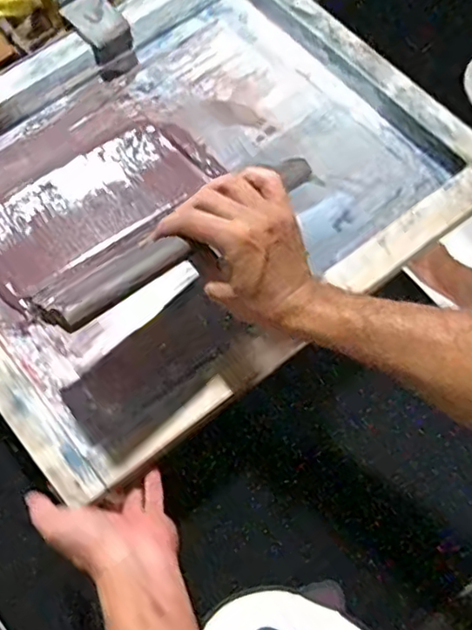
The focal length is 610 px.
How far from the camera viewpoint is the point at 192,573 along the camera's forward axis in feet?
1.872

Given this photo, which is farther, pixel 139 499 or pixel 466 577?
pixel 466 577

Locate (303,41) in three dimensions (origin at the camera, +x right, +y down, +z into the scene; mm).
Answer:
(80, -328, 769)

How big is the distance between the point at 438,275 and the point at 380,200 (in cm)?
89.5

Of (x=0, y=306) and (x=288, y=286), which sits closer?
(x=288, y=286)

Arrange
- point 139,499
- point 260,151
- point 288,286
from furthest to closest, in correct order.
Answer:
point 260,151
point 139,499
point 288,286

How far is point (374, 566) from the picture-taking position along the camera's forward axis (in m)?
0.618

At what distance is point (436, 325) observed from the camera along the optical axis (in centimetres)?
43.3

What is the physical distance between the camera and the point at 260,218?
475mm

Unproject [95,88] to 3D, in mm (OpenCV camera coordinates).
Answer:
(-172, -273, 753)

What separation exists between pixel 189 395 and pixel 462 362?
244 mm

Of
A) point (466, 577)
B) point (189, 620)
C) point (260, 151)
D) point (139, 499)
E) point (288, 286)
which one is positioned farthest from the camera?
point (260, 151)

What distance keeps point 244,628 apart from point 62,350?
32.6 cm

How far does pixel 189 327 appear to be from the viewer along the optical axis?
60.3 centimetres

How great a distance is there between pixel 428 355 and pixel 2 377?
0.375 m

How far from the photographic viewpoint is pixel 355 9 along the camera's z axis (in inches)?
66.66

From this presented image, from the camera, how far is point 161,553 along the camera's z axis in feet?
1.395

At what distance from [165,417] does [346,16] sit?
1.506 meters

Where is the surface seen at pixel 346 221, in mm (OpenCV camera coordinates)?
(118, -100, 679)

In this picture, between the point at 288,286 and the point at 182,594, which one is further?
the point at 288,286

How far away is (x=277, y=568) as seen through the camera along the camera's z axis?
596 mm

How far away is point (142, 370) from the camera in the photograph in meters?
0.593

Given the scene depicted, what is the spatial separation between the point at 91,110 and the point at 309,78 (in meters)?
0.264
